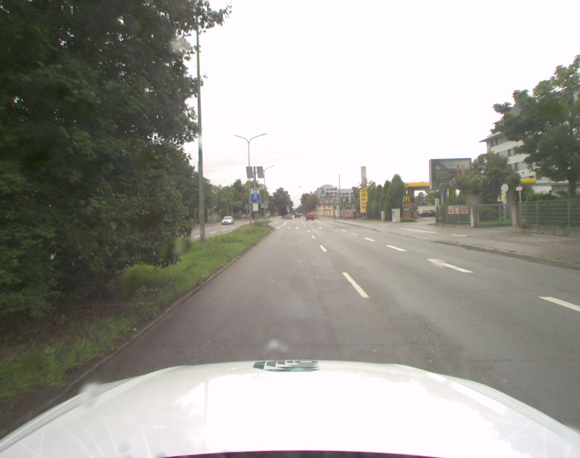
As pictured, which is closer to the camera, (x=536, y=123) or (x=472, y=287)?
(x=472, y=287)

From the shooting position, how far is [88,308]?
5247 mm

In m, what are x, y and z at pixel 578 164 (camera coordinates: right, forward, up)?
(12.66, 17.58, 2.79)

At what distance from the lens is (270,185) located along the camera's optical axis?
3992 centimetres

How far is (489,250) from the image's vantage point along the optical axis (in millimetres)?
15932

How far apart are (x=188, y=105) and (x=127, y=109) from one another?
1.70 meters

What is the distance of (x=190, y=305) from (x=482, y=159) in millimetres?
32948

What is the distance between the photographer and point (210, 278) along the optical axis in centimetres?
908

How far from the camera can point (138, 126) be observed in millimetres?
6001

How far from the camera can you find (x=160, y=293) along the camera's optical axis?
6265mm

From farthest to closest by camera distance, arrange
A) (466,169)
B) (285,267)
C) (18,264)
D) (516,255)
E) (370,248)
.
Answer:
(466,169), (370,248), (516,255), (285,267), (18,264)

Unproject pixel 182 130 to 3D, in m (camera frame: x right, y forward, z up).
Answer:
(-1.75, 6.29, 1.58)

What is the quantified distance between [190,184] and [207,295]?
195ft

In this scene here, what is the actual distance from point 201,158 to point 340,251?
6.73 metres

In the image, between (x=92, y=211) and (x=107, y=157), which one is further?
(x=107, y=157)

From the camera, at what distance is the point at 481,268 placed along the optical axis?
11.3 metres

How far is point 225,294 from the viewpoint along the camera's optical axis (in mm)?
7497

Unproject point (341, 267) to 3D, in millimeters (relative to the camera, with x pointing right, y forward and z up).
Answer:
(1449, 11378, -1076)

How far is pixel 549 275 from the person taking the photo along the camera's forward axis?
9.87 m

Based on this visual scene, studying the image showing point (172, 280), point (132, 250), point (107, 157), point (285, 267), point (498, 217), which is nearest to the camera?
point (107, 157)

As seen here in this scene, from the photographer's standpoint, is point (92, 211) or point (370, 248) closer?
point (92, 211)

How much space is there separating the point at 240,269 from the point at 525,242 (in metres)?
13.6

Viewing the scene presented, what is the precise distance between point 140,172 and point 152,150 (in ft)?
3.28
